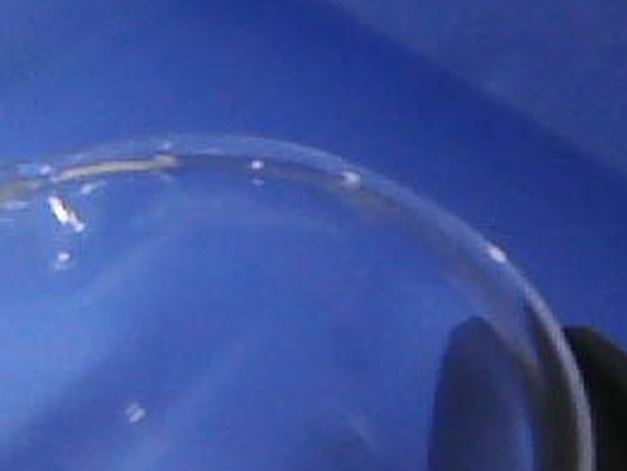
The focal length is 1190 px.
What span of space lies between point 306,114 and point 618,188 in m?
0.073

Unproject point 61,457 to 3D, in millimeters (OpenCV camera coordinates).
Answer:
(-41, 36, 196)

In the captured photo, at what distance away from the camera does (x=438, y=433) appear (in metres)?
0.119

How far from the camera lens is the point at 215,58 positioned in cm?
27.8

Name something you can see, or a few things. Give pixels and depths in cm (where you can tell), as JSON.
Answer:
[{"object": "beaker", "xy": [140, 157]}, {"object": "blue tray", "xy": [426, 20], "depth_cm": 28.9}]

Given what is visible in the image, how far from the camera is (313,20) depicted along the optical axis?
294 millimetres

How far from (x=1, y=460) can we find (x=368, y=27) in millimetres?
149

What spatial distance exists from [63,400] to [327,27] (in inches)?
5.16

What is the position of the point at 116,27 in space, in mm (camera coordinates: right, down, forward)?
(-46, -48, 271)

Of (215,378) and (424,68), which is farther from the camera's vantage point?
(424,68)

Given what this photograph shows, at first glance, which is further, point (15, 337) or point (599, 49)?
point (599, 49)

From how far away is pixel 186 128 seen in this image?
0.844 feet

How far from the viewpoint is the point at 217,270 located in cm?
14.1

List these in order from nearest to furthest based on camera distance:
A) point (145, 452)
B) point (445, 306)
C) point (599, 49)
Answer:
1. point (445, 306)
2. point (145, 452)
3. point (599, 49)

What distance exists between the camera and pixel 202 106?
0.266m

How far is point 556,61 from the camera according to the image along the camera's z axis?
280 mm

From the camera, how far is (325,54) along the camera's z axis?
0.944 feet
